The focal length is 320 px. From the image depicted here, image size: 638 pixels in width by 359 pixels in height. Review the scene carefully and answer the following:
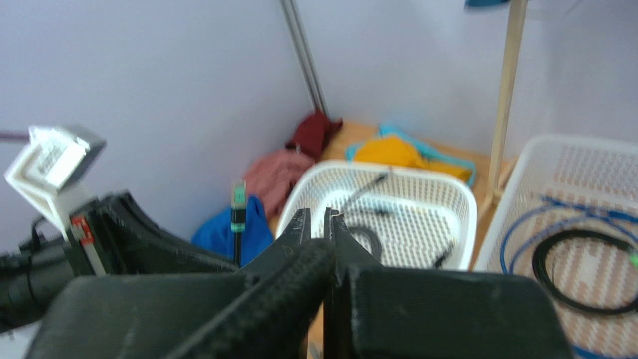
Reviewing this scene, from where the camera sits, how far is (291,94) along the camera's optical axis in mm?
940

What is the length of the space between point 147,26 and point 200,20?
113mm

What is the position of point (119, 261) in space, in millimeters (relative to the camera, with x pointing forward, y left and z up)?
(239, 146, -62)

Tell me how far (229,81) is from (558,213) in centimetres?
73.9

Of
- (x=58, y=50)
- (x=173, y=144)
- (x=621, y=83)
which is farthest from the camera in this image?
(x=173, y=144)

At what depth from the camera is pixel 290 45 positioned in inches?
34.82

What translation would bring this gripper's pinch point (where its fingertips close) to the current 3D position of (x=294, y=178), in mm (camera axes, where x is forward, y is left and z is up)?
(657, 50, 18)

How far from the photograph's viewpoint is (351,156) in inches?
33.69

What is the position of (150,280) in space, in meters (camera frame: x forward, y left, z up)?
(0.034, 0.018, -0.011)

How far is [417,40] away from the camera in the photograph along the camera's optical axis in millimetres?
674

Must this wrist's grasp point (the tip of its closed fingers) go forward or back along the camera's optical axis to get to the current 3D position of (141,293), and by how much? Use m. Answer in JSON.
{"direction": "back", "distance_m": 0.116}

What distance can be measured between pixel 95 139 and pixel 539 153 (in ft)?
2.092

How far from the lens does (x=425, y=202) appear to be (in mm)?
660

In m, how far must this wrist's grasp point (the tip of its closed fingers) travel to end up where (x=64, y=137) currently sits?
0.189

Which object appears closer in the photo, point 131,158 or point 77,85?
point 77,85

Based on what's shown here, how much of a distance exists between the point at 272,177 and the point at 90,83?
43.3 centimetres

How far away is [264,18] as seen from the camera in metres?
0.798

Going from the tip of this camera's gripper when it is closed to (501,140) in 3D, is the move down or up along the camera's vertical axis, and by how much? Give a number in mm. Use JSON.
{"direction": "up", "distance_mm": 80}

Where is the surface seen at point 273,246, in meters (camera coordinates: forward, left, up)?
(0.097, 0.013, -0.021)

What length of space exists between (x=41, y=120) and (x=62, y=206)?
46.2cm

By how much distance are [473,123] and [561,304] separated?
395 mm

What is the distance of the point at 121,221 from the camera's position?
0.235 metres

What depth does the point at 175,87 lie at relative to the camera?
694 mm

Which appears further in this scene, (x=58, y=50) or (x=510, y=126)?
(x=510, y=126)

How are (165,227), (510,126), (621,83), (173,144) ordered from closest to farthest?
(621,83), (510,126), (173,144), (165,227)

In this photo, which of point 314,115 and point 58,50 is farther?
point 314,115

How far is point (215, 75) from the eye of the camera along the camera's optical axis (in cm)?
75.0
